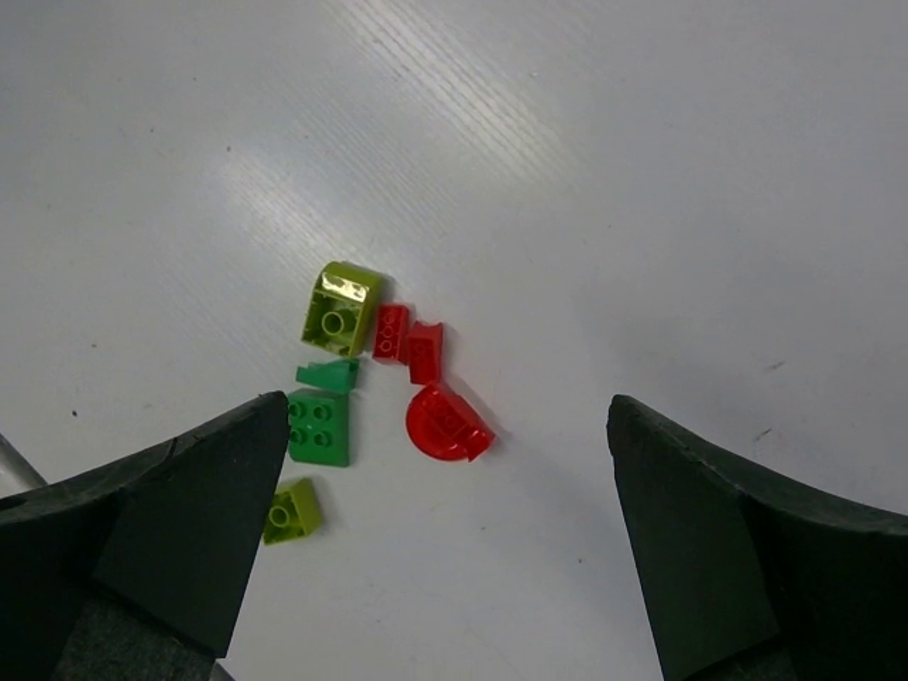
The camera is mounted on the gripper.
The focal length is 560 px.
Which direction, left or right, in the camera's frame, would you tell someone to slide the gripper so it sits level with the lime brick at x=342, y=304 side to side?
left

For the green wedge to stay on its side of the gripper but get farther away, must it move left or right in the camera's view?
left

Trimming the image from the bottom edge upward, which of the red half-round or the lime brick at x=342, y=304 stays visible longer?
the lime brick

